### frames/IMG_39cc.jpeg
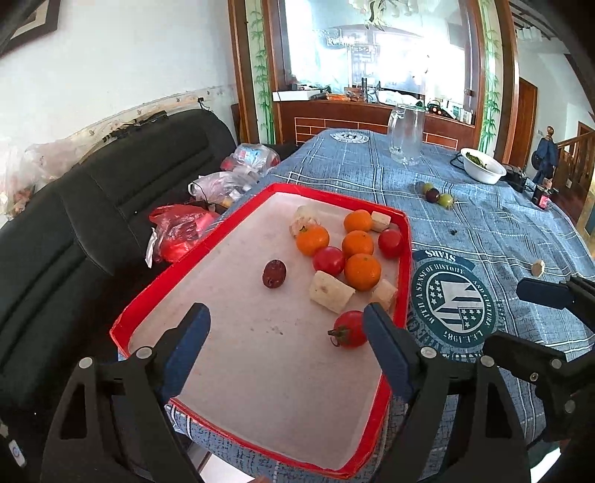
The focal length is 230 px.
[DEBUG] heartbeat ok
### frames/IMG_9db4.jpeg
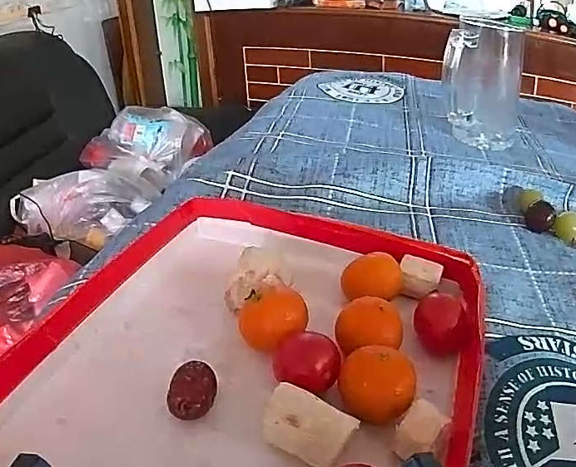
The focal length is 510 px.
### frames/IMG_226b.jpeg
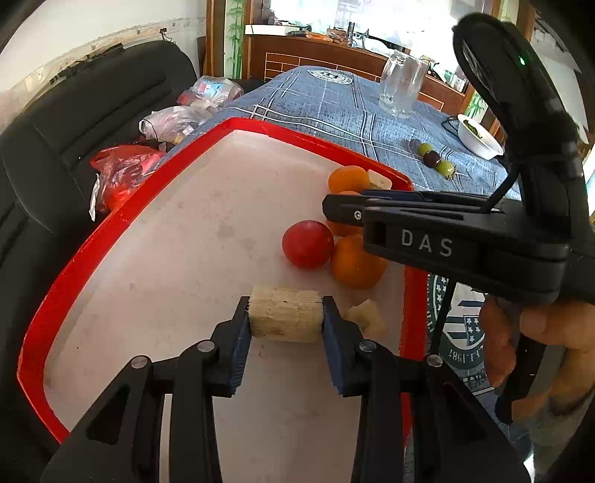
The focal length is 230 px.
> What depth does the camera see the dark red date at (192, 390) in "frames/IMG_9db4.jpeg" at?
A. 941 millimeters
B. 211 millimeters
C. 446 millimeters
B. 211 millimeters
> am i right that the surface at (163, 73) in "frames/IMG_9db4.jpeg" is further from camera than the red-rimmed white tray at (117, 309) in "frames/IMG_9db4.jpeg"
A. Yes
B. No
A. Yes
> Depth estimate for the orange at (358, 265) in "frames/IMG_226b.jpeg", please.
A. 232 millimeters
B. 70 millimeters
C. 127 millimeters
C. 127 millimeters
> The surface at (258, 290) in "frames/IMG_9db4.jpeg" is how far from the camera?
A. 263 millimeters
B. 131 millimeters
A. 263 millimeters
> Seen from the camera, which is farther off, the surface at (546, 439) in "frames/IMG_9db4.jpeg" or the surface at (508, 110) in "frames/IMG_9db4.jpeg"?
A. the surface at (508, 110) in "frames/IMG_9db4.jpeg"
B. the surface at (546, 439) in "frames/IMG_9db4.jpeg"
A. the surface at (508, 110) in "frames/IMG_9db4.jpeg"
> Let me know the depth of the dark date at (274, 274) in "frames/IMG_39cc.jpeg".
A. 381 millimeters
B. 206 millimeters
B. 206 millimeters
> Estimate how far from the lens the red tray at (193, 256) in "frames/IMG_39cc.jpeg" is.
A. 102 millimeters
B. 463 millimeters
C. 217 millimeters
C. 217 millimeters
